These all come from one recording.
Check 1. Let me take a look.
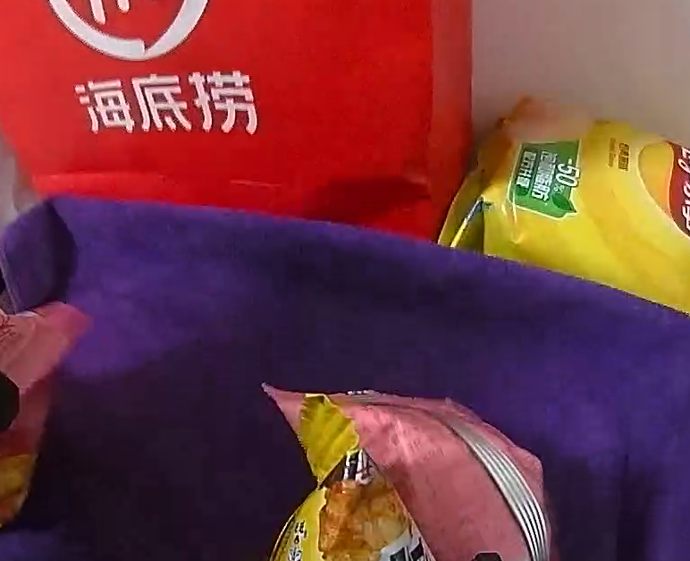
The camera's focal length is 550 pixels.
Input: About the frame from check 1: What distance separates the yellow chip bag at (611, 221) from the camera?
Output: Approximately 8 in.
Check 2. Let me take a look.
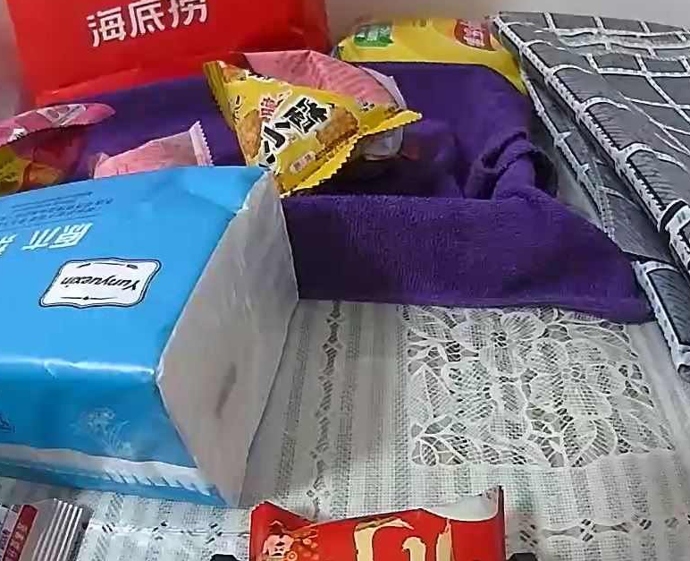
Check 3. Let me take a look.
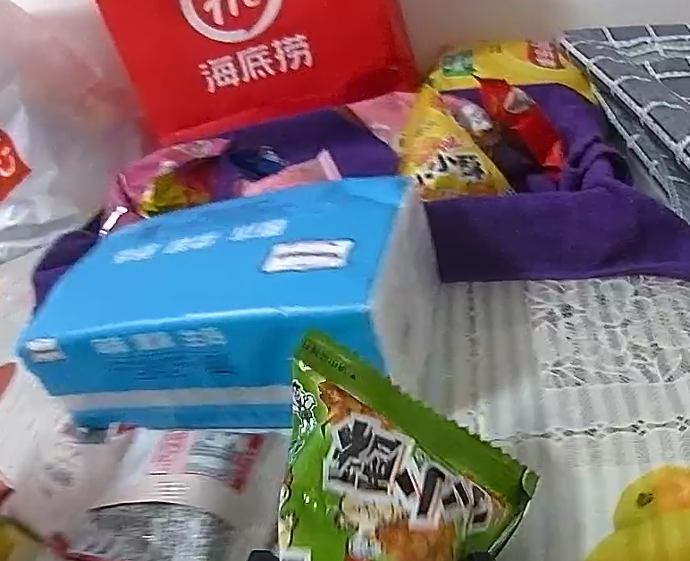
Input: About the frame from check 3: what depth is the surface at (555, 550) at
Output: Approximately 5 in.
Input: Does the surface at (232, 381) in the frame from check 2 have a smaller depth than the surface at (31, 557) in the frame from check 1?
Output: Yes.
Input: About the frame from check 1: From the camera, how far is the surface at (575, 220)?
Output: Approximately 8 in.
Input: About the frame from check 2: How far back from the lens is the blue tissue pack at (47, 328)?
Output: Approximately 4 in.
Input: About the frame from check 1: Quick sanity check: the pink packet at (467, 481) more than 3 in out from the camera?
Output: Yes.
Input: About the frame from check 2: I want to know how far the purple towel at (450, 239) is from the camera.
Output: Approximately 7 in.
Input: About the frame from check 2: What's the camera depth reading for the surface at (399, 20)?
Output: Approximately 16 in.
